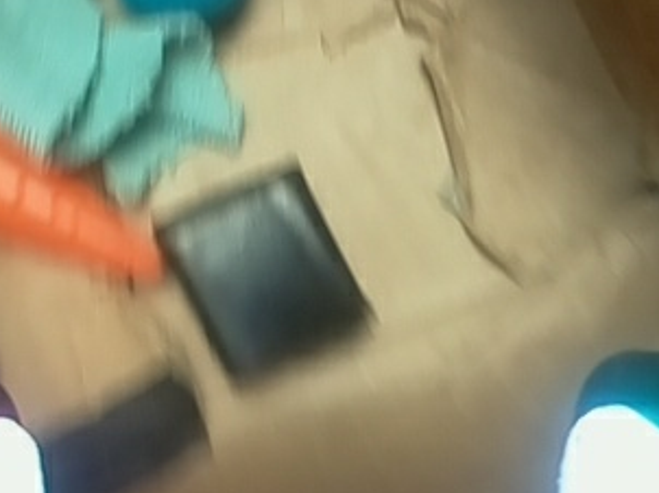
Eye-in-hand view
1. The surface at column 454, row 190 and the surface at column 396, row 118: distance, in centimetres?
~2.8 centimetres.
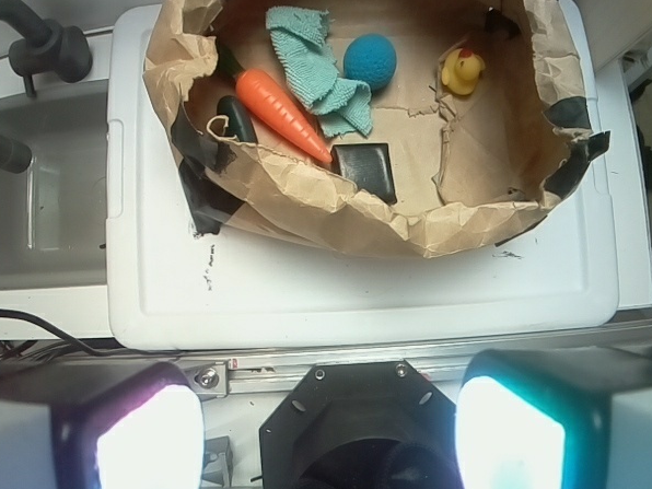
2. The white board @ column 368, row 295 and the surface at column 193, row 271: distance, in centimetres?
~13.4 centimetres.
